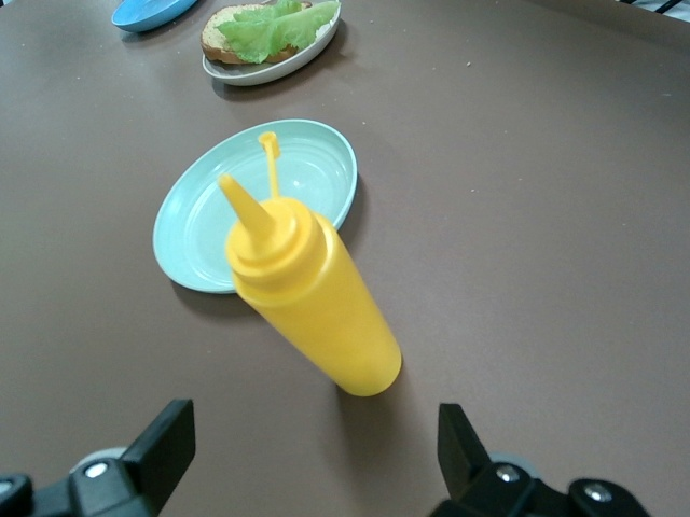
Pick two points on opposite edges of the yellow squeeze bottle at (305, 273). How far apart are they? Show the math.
Real size ≈ 4.4 cm
Opposite edges: (254, 306), (346, 248)
Size in pixels = sqrt((346 - 254)^2 + (306 - 248)^2) = 109 px
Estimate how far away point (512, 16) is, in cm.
45.0
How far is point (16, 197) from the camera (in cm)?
56.0
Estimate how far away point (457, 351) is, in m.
0.27
